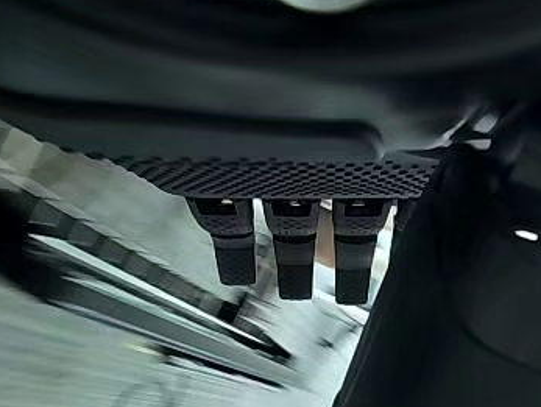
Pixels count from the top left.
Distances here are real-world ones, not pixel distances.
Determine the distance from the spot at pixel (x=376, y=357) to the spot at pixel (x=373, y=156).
approximately 2.8 cm
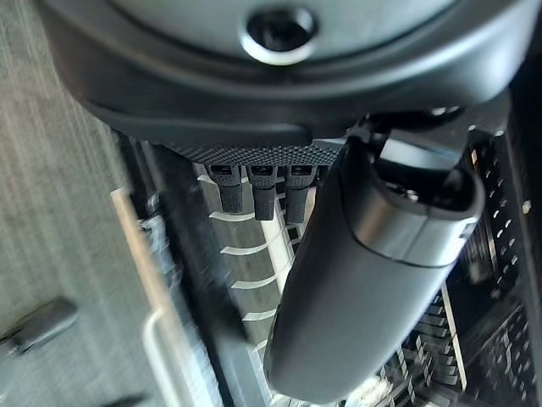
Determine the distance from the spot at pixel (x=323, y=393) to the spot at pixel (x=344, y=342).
approximately 2.4 cm
